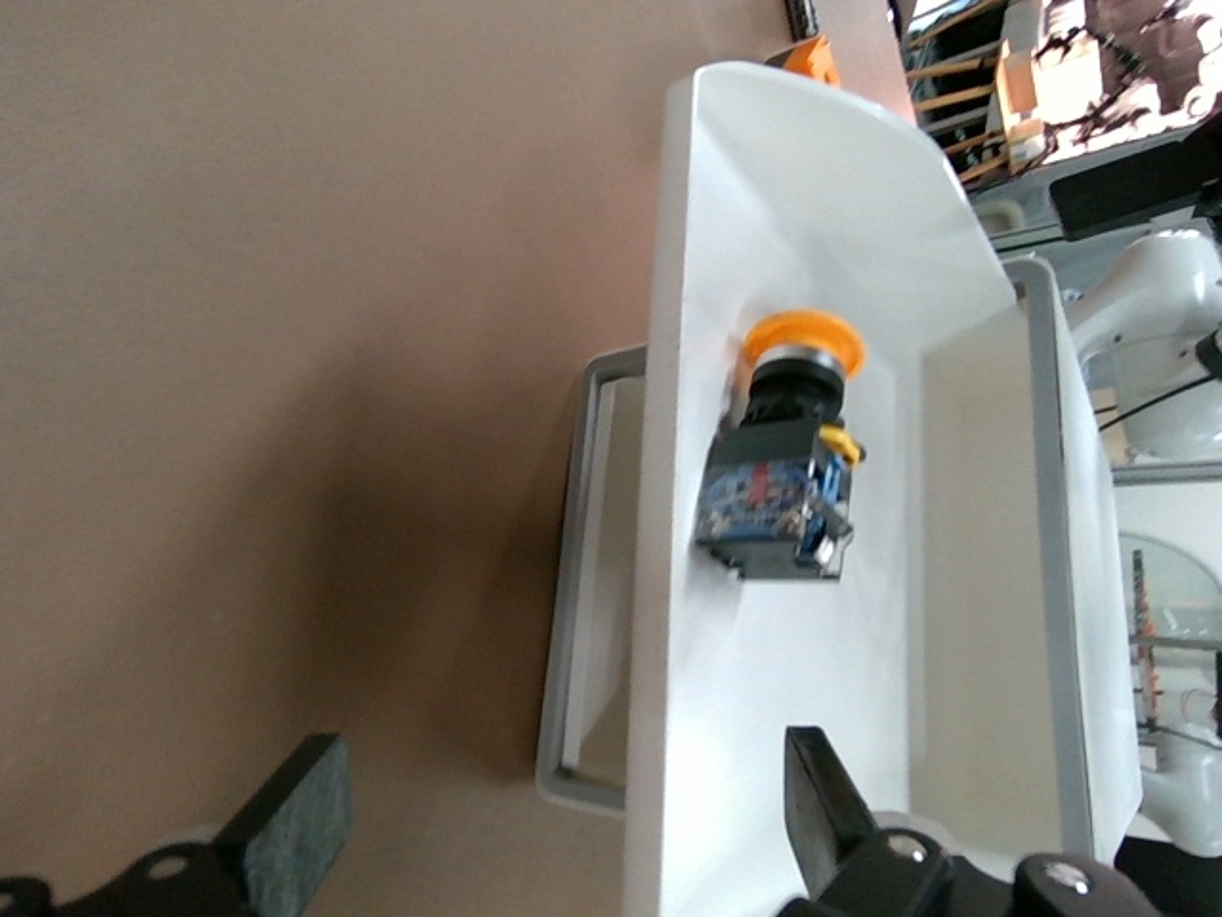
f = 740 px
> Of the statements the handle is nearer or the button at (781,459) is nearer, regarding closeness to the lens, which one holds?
The button is nearer
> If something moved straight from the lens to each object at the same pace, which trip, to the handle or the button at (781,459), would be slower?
The handle
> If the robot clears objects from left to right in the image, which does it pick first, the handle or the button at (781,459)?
The handle
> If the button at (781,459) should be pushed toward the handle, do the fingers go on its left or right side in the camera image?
Right
